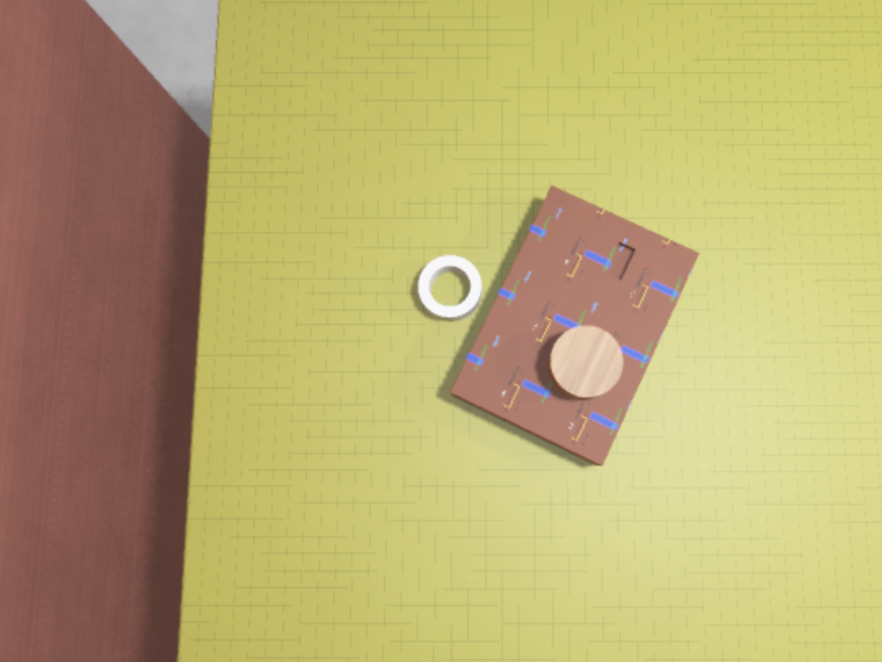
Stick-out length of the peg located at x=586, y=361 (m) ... 0.025
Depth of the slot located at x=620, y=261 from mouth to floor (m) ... 0.006
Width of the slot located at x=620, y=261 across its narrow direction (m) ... 0.013
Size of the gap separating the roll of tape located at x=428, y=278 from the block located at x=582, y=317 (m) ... 0.013
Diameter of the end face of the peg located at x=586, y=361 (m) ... 0.050
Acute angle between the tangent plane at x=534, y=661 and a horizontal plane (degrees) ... 0
